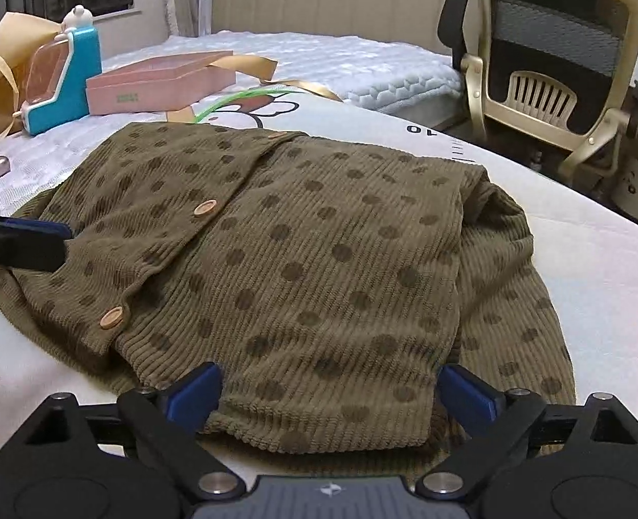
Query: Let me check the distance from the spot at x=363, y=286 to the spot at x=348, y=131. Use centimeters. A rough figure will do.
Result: 23 cm
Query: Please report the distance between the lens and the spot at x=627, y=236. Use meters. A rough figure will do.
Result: 0.24 m
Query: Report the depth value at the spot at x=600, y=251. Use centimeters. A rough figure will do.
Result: 23 cm
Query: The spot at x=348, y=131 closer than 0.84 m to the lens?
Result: yes
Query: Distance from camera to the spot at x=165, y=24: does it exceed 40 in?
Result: yes
